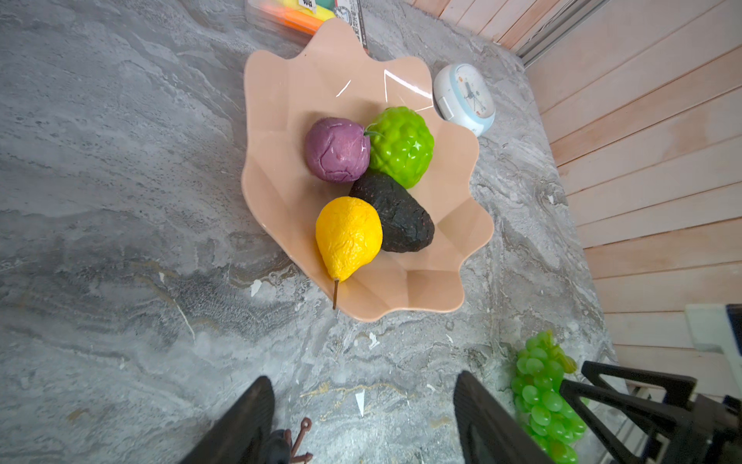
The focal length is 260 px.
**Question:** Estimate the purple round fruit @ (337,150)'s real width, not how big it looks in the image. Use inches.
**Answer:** Approximately 2.2 inches.

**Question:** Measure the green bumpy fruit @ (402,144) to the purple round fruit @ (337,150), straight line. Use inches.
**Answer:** Approximately 2.4 inches.

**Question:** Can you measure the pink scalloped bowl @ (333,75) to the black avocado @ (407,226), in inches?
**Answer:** Approximately 6.0 inches.

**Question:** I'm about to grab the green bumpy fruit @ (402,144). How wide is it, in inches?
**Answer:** Approximately 2.6 inches.

